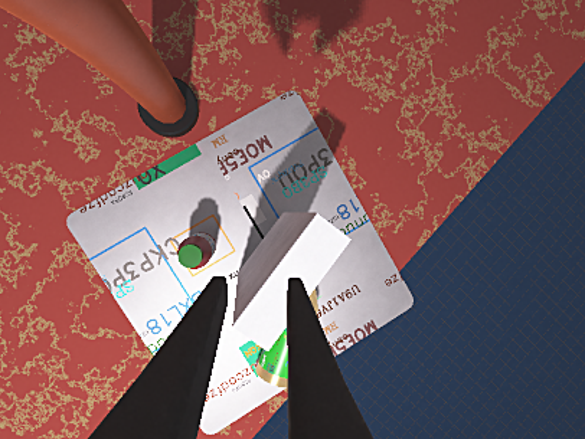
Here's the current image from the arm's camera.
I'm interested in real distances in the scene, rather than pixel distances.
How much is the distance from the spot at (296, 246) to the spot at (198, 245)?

18.8 centimeters.

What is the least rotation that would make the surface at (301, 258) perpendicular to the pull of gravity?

0°.

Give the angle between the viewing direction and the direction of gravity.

9°.

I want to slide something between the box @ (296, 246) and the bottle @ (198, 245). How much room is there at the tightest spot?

5.0 centimeters.

